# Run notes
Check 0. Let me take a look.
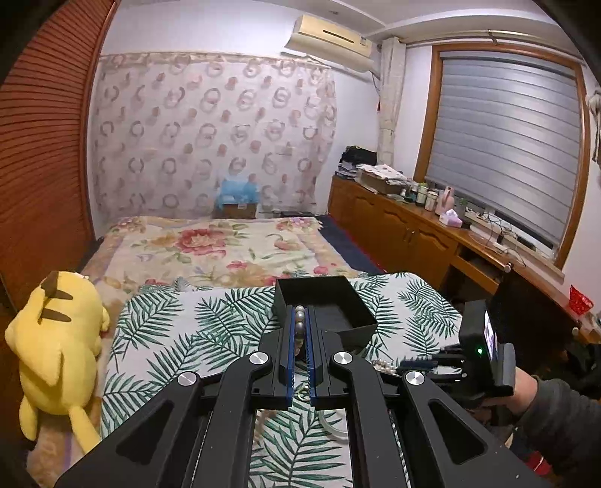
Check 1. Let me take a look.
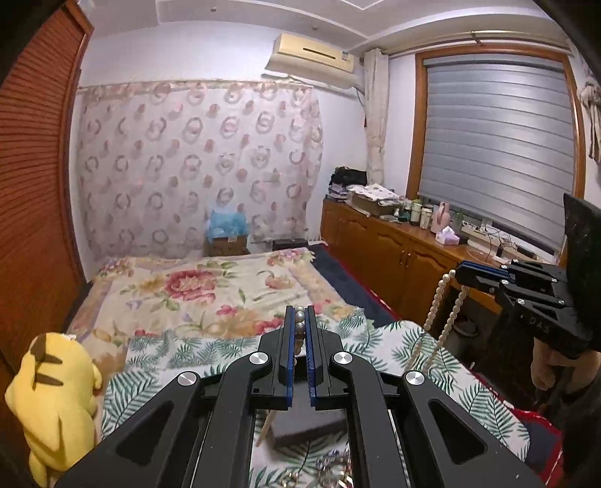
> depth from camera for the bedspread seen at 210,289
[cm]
107 centimetres
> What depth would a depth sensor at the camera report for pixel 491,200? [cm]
123 centimetres
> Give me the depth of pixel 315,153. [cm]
210 centimetres
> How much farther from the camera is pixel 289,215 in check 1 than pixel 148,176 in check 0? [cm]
62 centimetres
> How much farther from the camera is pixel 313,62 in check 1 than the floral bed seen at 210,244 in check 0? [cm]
41 centimetres
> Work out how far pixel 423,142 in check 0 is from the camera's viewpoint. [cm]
169 centimetres
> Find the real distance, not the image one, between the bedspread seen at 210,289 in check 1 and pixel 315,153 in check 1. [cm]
165 centimetres
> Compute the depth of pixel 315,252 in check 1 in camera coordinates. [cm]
157 centimetres
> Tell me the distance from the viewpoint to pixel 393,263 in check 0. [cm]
169 centimetres
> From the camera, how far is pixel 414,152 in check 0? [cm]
182 centimetres
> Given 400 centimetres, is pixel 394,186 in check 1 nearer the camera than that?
Yes
